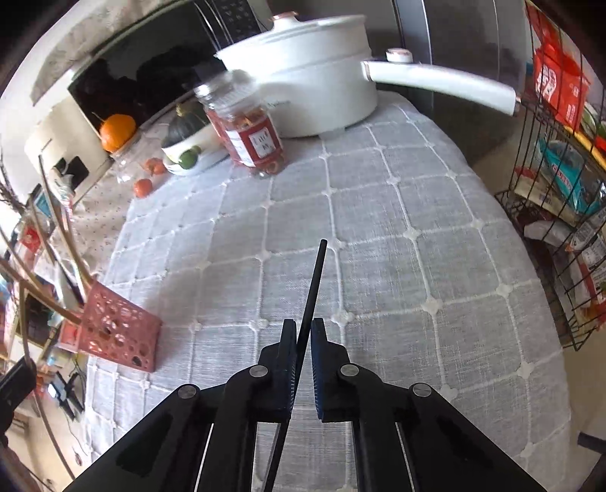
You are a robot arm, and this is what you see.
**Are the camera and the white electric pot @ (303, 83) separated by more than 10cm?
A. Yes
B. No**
A.

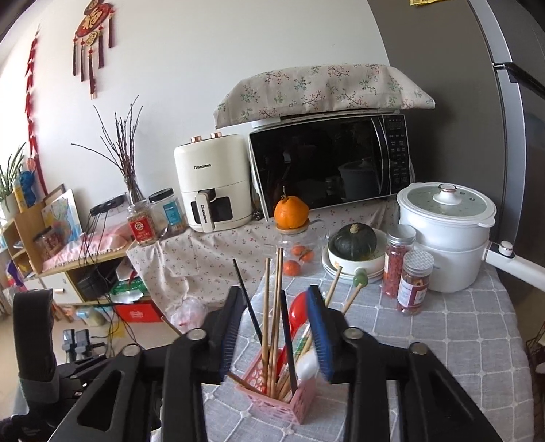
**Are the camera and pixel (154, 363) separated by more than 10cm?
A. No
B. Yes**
A.

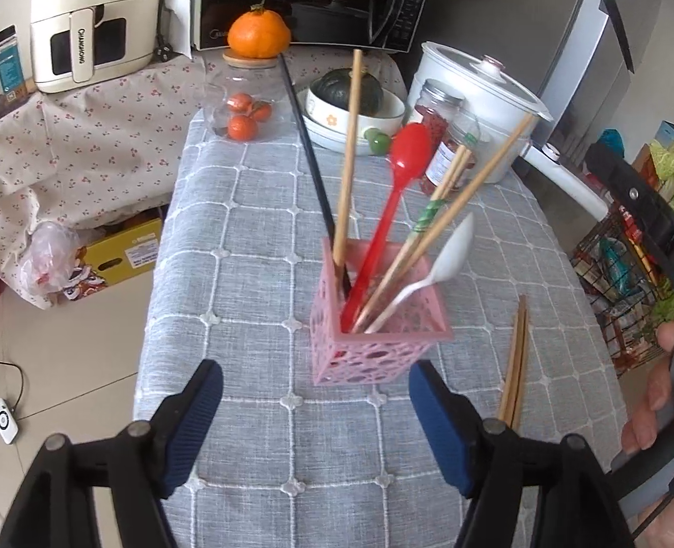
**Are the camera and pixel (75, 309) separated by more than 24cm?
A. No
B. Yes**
B.

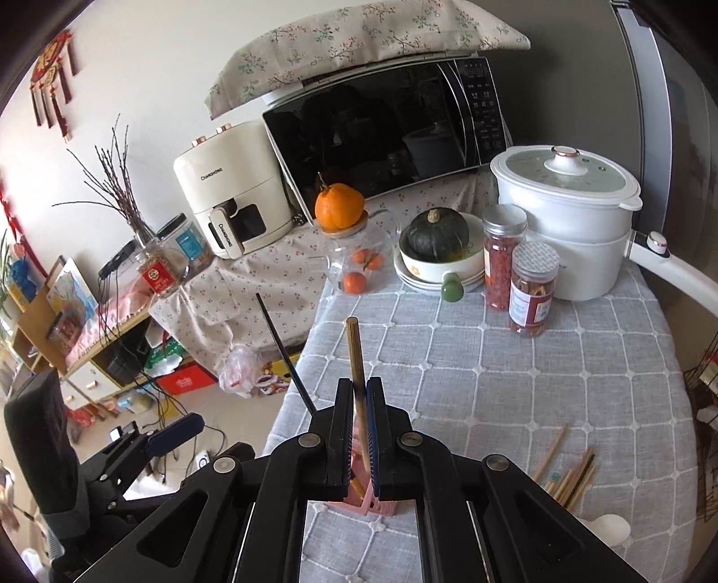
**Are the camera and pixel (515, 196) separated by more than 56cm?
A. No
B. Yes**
A.

